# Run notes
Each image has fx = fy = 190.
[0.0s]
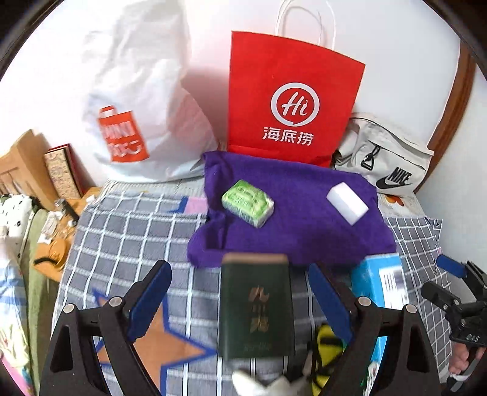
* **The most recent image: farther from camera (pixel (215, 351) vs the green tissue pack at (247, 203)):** green tissue pack at (247, 203)
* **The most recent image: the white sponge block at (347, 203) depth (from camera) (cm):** 31.5
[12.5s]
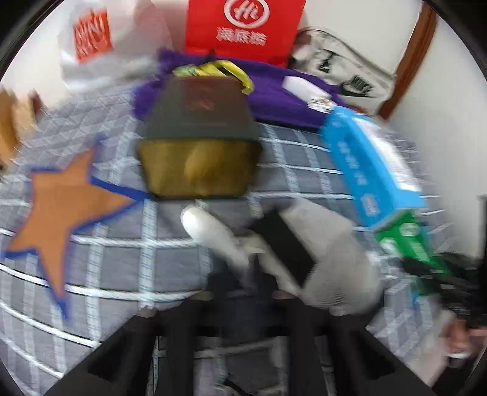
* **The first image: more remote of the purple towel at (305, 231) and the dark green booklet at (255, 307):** purple towel
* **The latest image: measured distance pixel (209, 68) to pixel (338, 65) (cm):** 31.6
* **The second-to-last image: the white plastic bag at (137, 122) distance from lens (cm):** 20.5
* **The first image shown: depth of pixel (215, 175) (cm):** 31.8
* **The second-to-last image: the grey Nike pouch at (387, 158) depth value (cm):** 31.9
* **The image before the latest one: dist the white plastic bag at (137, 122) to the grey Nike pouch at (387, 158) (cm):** 48.9
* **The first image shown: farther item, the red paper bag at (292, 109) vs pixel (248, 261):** red paper bag at (292, 109)
